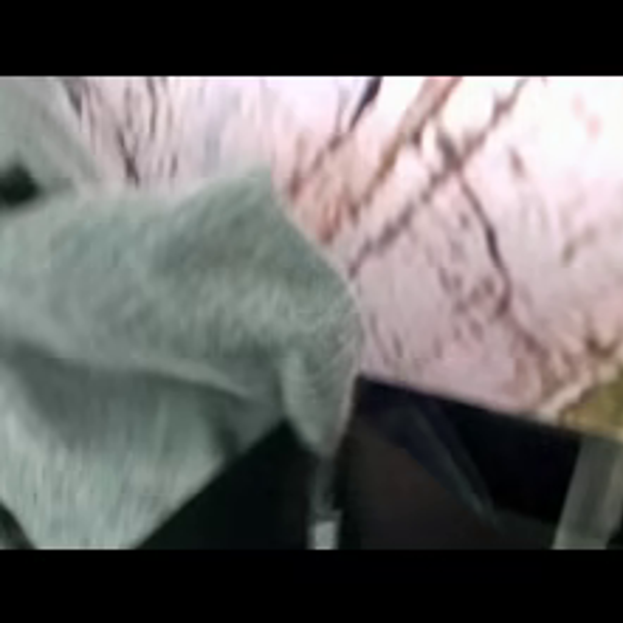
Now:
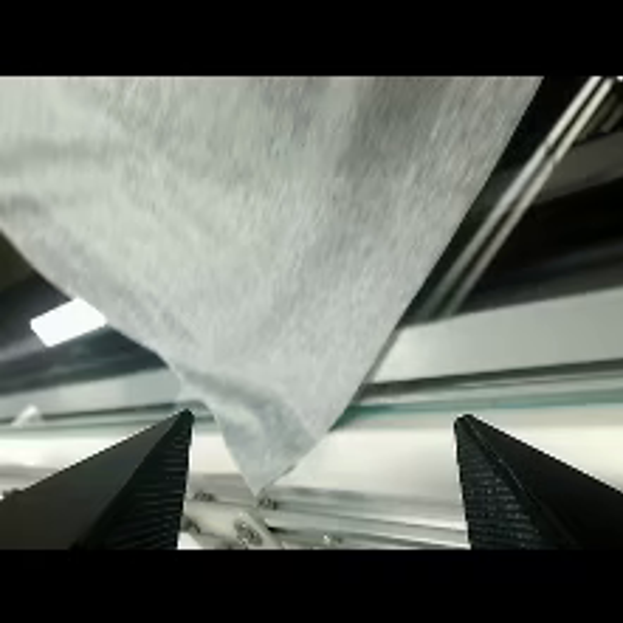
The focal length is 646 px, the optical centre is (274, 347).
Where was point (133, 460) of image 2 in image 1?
on the gripper
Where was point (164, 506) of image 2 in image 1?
on the gripper
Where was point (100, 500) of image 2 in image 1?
on the gripper
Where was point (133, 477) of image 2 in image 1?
on the gripper
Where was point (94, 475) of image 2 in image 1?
on the gripper
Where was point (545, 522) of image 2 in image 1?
on the gripper
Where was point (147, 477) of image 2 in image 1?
on the gripper
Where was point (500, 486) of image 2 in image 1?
on the gripper
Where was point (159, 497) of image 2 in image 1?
on the gripper
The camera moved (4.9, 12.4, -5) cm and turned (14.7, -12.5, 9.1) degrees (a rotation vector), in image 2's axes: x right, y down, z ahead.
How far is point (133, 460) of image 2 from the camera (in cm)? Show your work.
Same point in image 1: it moves with the camera, so can't triangulate
Estimated depth ≈ 14.2 cm
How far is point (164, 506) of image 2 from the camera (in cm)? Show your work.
Same point in image 1: it moves with the camera, so can't triangulate
Estimated depth ≈ 16.1 cm
